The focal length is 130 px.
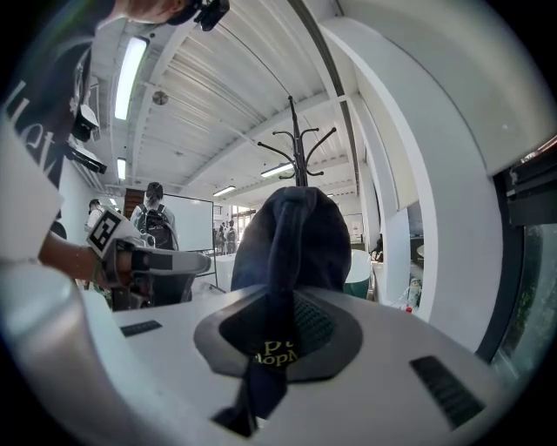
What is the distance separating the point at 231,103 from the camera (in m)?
1.51

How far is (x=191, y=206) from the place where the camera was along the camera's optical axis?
2091 millimetres

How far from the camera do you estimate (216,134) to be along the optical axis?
2138mm

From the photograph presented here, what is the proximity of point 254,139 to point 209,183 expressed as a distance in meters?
2.83

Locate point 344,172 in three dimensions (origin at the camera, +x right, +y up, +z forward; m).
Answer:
(2.082, 1.515, 3.845)

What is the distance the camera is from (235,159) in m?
2.98

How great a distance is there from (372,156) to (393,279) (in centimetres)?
111.6

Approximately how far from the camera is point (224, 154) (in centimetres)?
253.9

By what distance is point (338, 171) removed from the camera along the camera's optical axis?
3.73 metres

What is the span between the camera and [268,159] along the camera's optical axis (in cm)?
312.1

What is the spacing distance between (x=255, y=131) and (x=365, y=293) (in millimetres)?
2947

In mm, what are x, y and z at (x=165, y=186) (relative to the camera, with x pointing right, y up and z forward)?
(-4002, 1171, 3713)

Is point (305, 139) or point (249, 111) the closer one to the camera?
point (249, 111)

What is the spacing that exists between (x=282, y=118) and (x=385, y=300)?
8.559 feet

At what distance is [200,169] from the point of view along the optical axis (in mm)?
3208

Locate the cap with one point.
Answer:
(292, 239)

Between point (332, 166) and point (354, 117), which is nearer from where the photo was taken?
point (354, 117)

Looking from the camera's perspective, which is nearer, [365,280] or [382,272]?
[365,280]
